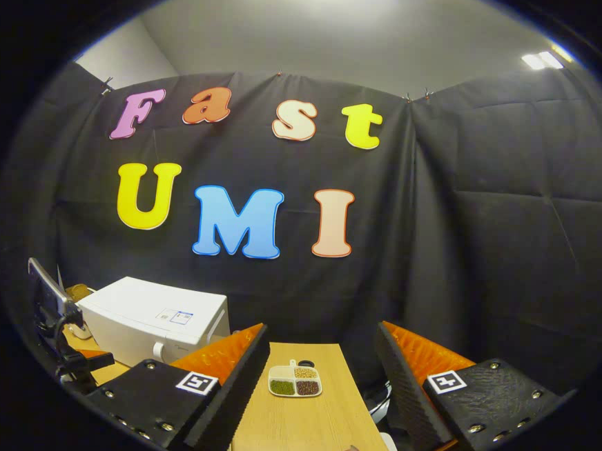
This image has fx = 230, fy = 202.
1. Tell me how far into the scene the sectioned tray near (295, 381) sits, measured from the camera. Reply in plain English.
In this image, the depth of the sectioned tray near (295, 381) is roughly 0.497 metres.
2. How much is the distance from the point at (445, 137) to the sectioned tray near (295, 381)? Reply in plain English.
Measured point to point, the point at (445, 137) and the sectioned tray near (295, 381) are 1.105 metres apart.
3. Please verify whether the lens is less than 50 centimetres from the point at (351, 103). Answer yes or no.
no
